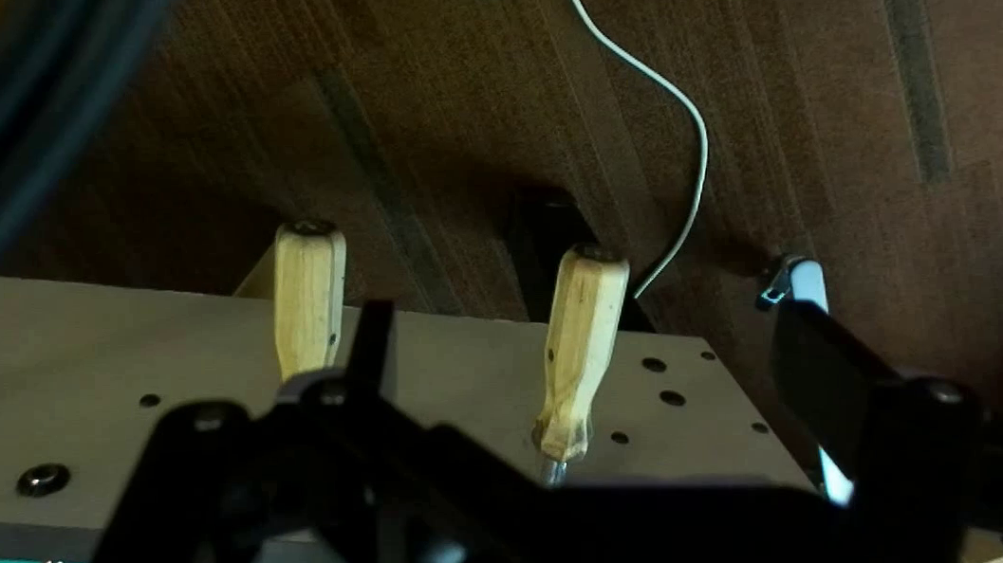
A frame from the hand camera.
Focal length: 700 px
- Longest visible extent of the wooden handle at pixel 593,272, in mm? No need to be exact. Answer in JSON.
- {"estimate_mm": 125}
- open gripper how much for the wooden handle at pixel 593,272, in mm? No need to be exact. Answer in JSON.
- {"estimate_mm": 34}
